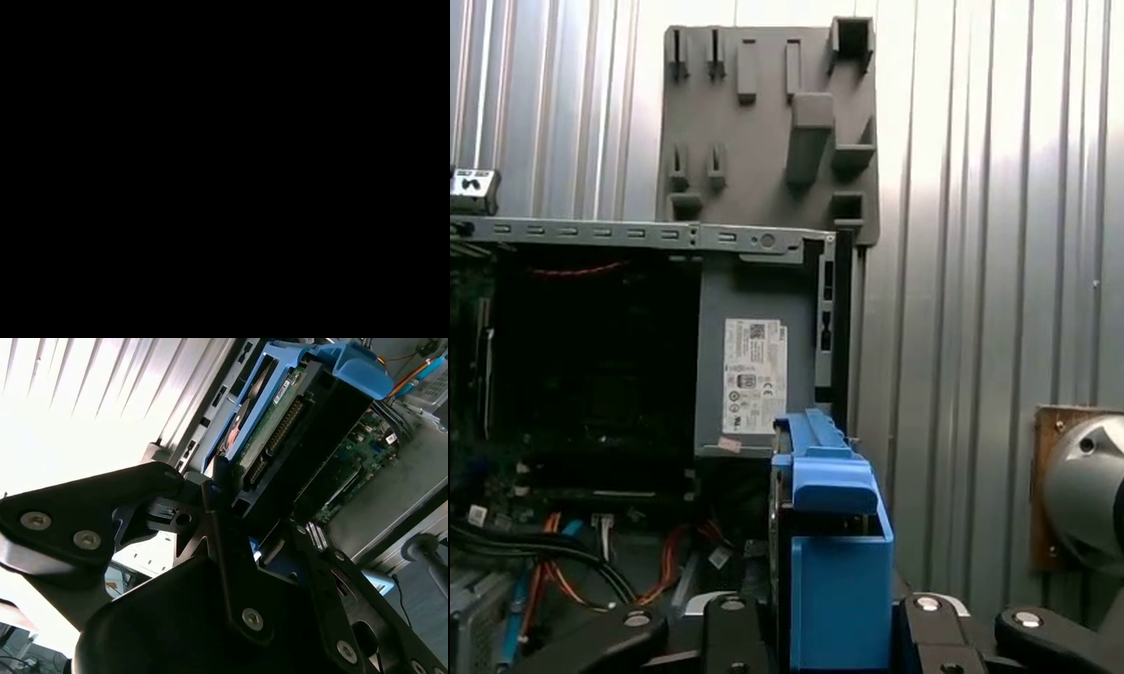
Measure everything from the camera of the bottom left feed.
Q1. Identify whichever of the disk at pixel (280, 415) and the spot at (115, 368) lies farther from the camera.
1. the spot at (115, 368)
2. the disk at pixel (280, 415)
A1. 1.

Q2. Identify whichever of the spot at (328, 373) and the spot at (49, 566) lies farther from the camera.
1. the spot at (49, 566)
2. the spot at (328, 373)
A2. 2.

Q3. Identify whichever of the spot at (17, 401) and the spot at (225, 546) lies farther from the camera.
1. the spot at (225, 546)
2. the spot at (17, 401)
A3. 2.

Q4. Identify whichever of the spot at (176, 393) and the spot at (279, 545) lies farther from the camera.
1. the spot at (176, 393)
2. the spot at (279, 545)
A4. 1.

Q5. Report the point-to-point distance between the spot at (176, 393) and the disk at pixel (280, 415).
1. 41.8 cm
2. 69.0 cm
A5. 1.

